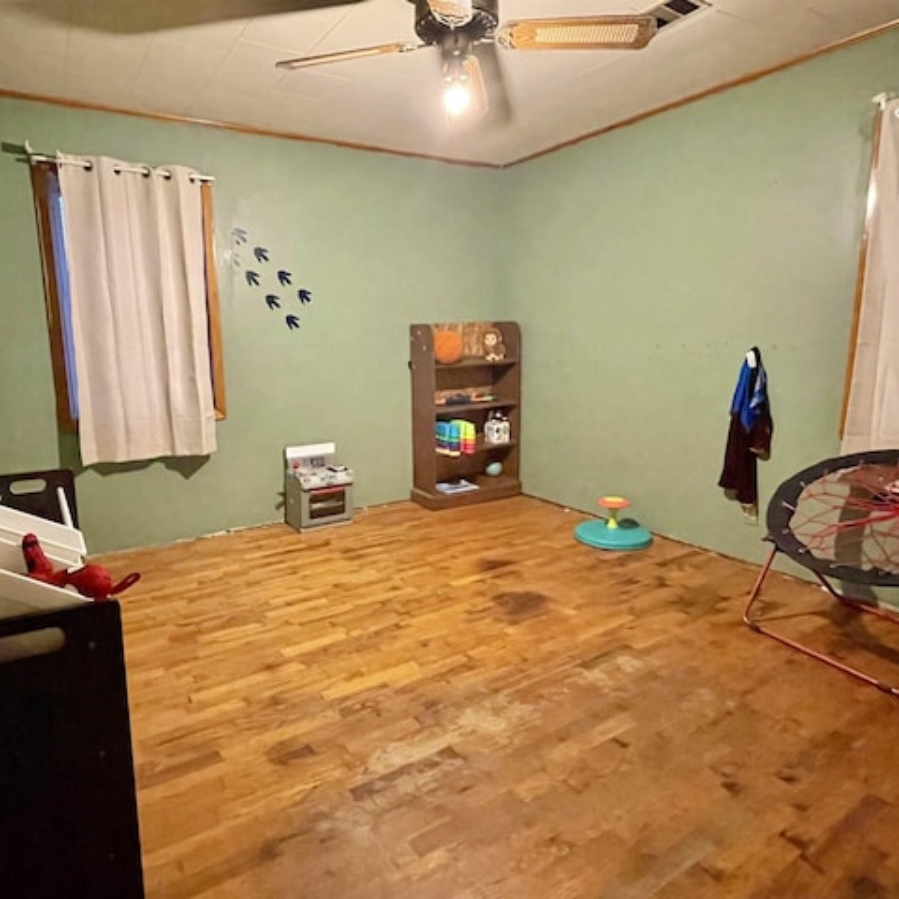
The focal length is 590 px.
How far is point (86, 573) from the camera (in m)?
1.125
